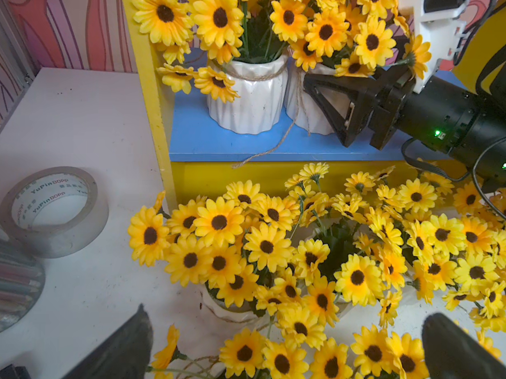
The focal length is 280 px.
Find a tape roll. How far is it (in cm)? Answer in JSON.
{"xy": [55, 207], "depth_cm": 36.9}
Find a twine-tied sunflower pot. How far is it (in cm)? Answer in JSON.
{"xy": [249, 115], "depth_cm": 29.4}
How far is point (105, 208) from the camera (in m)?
0.365
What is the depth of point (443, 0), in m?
0.208
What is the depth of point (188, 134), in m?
0.299
